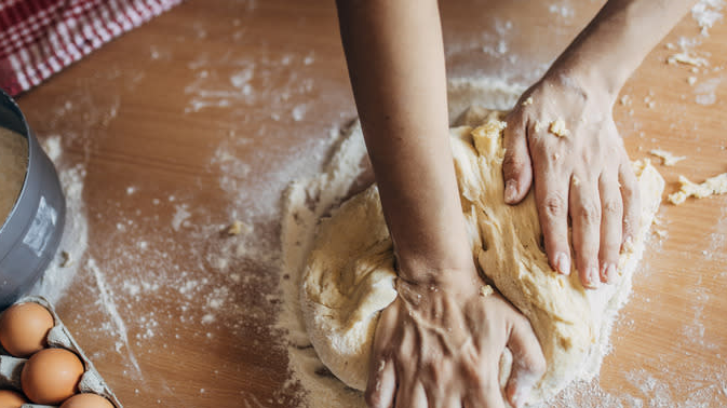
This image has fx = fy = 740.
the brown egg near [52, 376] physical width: 4 cm
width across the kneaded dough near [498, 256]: 26 cm
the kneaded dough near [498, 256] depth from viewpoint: 57 cm
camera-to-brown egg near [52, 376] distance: 57 cm
